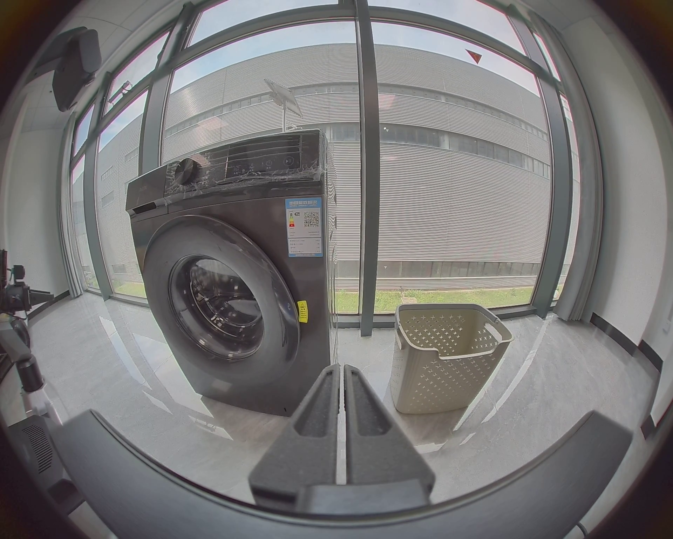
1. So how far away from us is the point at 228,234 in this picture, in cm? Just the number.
33.8
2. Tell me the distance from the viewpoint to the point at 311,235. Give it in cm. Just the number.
33.0
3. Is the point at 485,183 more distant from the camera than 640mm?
Yes
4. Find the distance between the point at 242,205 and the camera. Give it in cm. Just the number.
31.4
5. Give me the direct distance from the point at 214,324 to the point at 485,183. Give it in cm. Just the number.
144.3
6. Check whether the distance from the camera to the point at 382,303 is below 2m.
Yes
